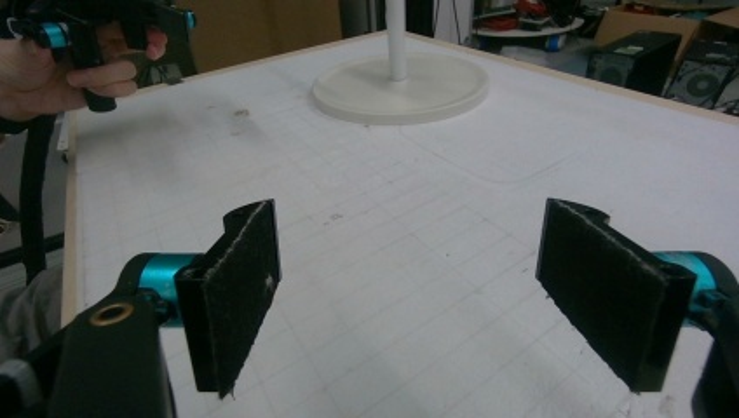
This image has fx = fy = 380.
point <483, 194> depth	278 mm
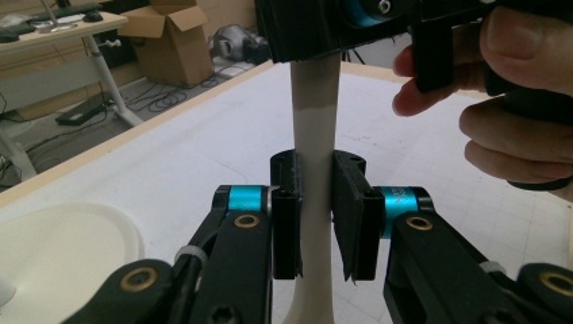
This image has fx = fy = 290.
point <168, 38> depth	1973 mm
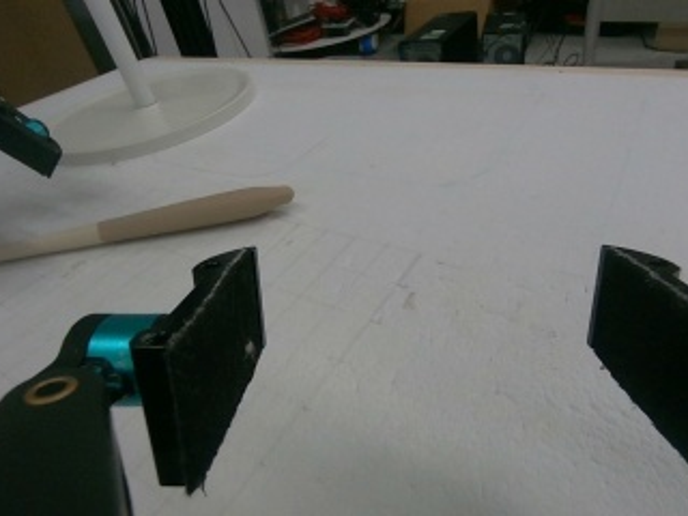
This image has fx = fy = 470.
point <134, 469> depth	168 mm
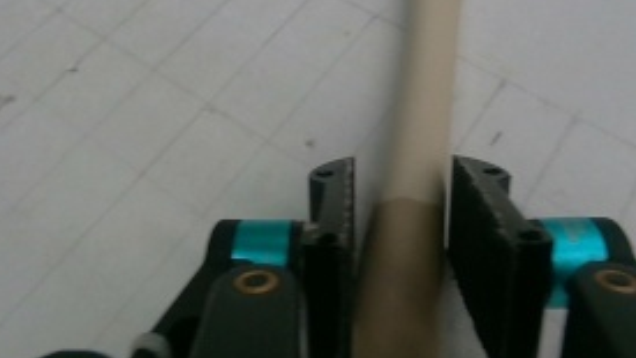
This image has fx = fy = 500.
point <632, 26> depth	129 mm
